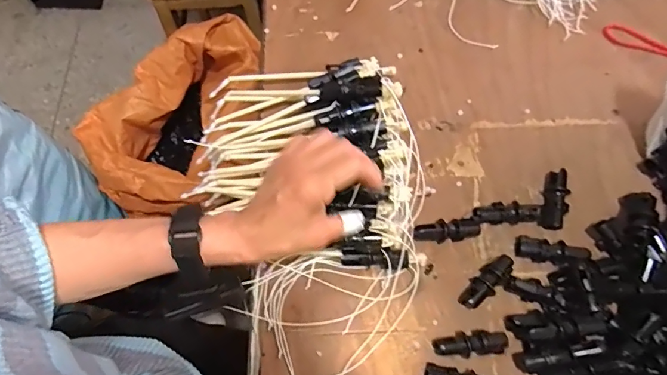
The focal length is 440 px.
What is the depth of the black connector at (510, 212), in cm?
46.8
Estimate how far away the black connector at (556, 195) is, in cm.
47.1
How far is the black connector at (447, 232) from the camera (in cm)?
46.4
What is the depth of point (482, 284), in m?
0.432
